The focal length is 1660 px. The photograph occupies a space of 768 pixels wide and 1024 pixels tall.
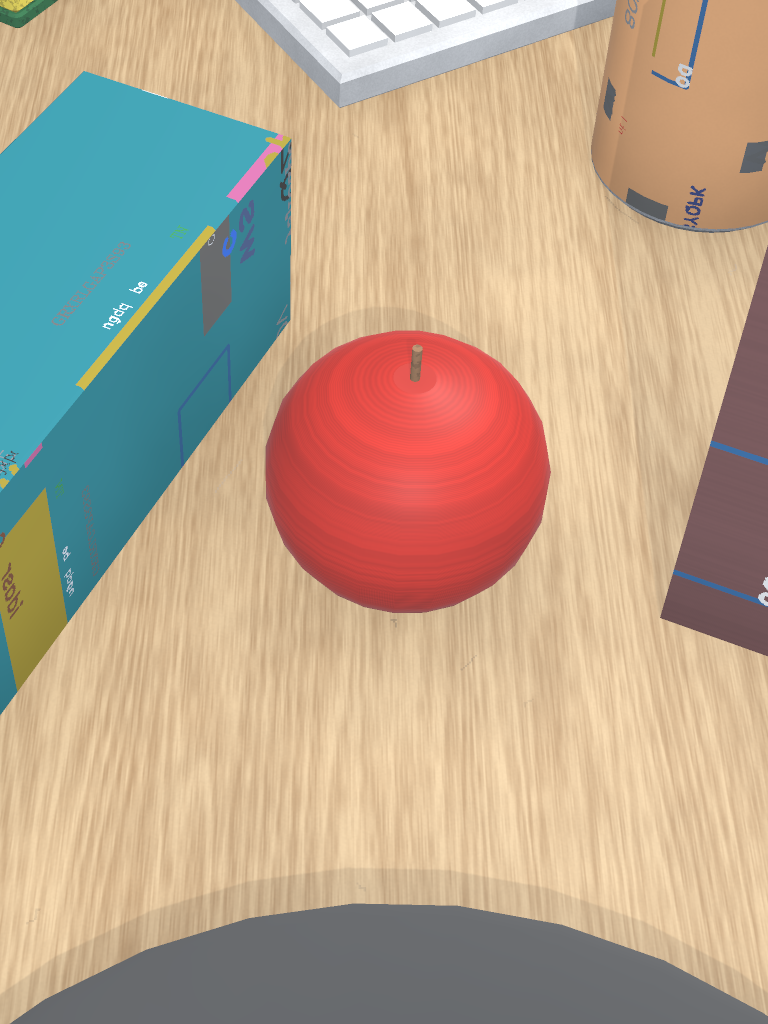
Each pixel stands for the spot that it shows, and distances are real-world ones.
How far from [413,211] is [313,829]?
236 mm

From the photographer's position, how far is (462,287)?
0.532 m

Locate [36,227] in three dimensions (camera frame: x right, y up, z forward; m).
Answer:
(-0.091, 0.074, 0.434)

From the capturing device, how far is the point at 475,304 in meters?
0.527

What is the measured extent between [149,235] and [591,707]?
0.168 meters

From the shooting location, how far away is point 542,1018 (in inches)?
14.19

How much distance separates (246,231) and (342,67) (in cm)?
14.9

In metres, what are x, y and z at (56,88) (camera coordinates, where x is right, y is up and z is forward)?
(-0.116, 0.150, 0.590)

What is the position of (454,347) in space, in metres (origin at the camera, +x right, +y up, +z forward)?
(0.018, 0.042, 0.420)

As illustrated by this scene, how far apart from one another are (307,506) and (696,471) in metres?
0.135

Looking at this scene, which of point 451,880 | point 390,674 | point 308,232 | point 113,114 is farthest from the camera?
point 308,232

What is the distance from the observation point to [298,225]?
548 millimetres

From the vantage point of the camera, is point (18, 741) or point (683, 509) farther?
point (683, 509)

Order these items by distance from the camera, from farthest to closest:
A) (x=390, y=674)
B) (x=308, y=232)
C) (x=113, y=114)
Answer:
(x=308, y=232)
(x=113, y=114)
(x=390, y=674)

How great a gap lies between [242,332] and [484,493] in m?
0.114

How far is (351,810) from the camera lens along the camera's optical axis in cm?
40.6

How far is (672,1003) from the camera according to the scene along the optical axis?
361 millimetres

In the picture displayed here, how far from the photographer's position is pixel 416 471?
39.7cm

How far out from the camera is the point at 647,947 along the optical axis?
38.7 centimetres

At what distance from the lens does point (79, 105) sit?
0.469 m

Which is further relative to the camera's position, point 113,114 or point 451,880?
point 113,114

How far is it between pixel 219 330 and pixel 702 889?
0.652 feet
